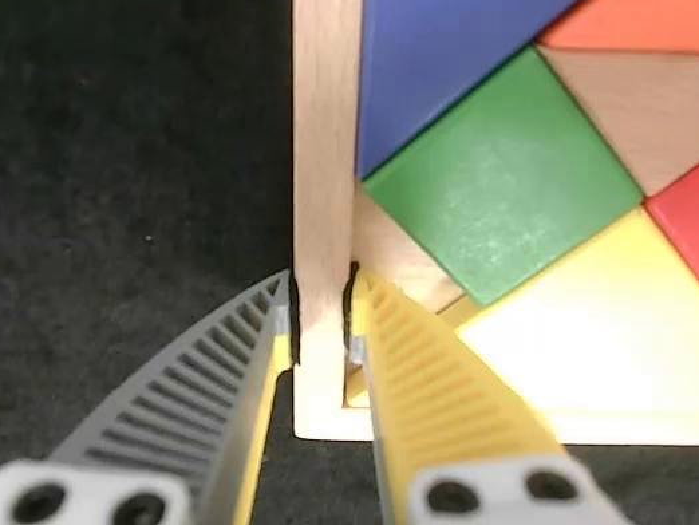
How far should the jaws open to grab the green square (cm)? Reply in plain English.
Somewhere near 3.4 cm.
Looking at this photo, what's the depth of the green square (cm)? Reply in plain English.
10.2 cm.
